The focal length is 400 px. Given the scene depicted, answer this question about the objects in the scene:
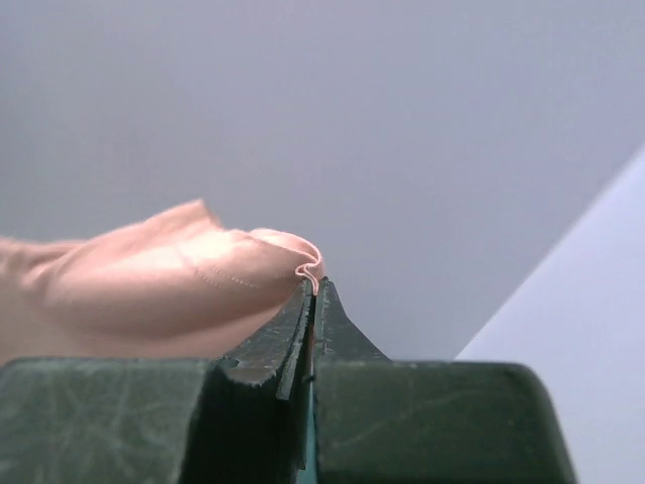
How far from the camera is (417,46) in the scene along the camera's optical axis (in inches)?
21.05

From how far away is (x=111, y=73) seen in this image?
0.635 metres

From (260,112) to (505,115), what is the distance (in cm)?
36.3

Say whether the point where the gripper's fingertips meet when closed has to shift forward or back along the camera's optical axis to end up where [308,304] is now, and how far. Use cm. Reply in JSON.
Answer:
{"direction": "back", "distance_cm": 3.1}

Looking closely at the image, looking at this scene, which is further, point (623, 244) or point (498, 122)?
point (498, 122)

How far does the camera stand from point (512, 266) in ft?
2.196

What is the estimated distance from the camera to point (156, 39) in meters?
0.596

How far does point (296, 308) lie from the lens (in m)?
0.113

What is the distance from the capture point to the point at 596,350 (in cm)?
46.1

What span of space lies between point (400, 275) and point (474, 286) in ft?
0.428

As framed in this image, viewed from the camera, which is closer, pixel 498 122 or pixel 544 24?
pixel 544 24

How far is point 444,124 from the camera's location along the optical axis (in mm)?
578

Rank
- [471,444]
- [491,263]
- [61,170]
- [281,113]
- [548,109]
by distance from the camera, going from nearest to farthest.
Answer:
[471,444]
[548,109]
[281,113]
[491,263]
[61,170]

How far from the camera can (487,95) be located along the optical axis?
54.9cm

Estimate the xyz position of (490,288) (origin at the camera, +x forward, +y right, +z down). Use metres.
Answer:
(0.698, 0.281, 0.086)

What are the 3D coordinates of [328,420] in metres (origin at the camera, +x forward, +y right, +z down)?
(0.031, 0.000, 0.014)

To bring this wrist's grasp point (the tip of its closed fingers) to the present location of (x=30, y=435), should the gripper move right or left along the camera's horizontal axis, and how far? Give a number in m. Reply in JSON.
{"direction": "left", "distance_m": 0.018}

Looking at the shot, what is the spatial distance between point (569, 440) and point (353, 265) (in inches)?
16.02

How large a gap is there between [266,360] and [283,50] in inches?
22.74

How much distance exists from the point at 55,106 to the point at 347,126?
1.678 ft

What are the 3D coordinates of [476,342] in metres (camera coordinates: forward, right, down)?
(0.730, 0.268, 0.189)

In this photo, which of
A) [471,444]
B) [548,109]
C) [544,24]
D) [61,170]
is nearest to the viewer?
[471,444]

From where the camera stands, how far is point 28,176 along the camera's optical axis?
765mm

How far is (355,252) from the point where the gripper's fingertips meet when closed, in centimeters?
56.6

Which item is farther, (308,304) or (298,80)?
(298,80)

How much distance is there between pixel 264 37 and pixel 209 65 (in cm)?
9.9

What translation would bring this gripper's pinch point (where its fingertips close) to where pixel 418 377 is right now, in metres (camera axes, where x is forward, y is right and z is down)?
(-0.116, 0.013, -0.007)
